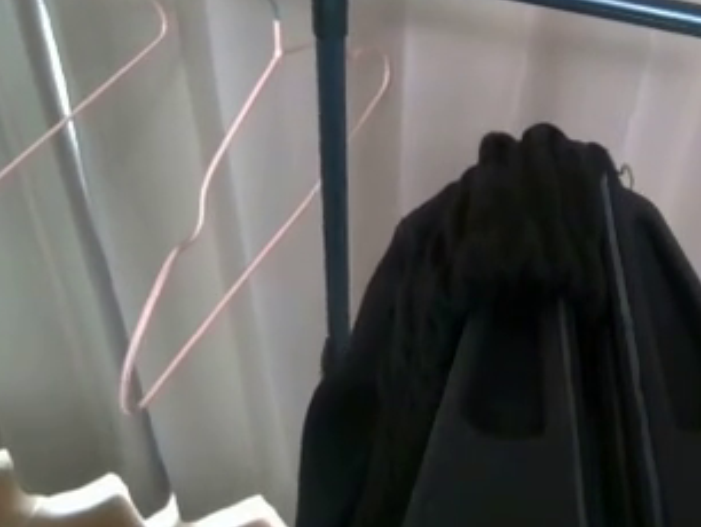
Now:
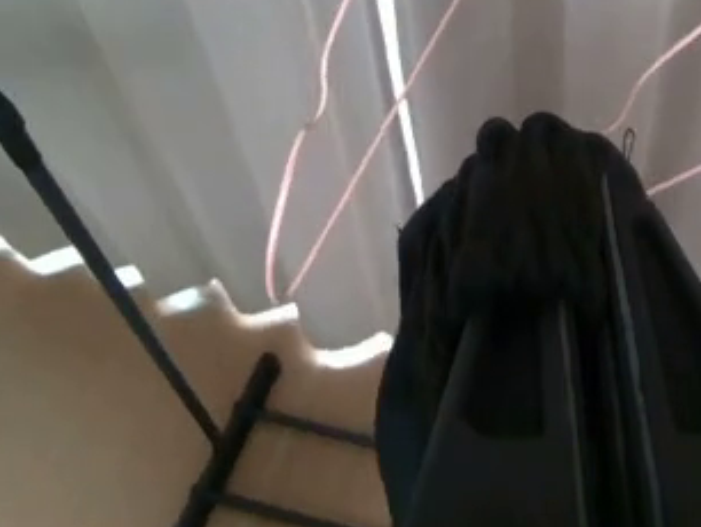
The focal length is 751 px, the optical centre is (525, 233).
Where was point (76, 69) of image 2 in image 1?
out of view
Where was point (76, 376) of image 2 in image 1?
out of view
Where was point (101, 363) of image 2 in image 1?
out of view
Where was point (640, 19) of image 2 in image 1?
[299, 143]
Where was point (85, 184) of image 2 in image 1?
out of view
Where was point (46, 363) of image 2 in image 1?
out of view
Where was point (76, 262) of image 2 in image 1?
out of view
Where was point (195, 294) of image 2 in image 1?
out of view
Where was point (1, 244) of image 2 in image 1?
out of view
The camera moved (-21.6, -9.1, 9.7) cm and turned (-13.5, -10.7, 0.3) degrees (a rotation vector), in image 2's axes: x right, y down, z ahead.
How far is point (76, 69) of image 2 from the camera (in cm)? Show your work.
Same point in image 1: out of view, so can't triangulate
Depth ≈ 104.5 cm
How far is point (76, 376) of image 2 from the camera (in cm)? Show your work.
Same point in image 1: out of view, so can't triangulate
Depth ≈ 147.8 cm
